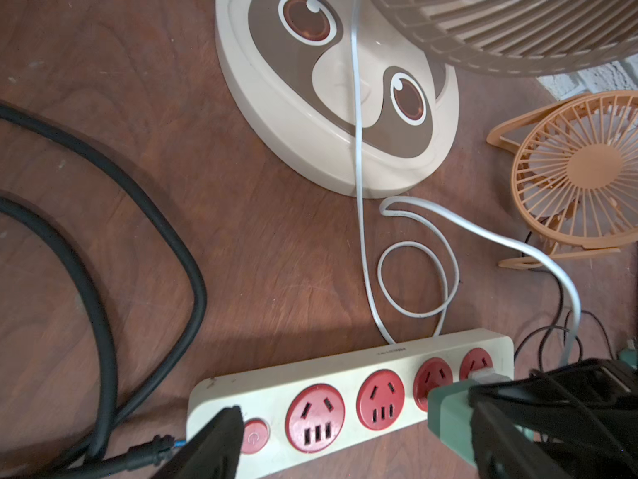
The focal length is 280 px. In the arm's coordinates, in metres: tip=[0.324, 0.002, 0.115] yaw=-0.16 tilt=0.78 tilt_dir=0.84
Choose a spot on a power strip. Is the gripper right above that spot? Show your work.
Power strip: at (264, 391)
Spot straight below the gripper: (300, 370)
Error right in the picture: about -0.020 m
Error up in the picture: about -0.006 m
Picture right, in the arm's axes = (cos(yaw), sin(yaw)) = (cos(-0.16), sin(-0.16)) = (0.987, -0.159)
Picture up, in the arm's axes = (-sin(yaw), cos(yaw)) = (0.159, 0.987)
Move = error right * picture right + error up * picture up = -0.020 * (0.987, -0.159) + (-0.006) * (0.159, 0.987) = (-0.021, -0.003) m
Target = tip + move = (0.324, 0.002) + (-0.021, -0.003) = (0.303, -0.001) m
Distance to move = sqrt((-0.021)^2 + (-0.003)^2) = 0.021 m
Lined up (within 0.02 m)? 0.021 >= 0.02, so no
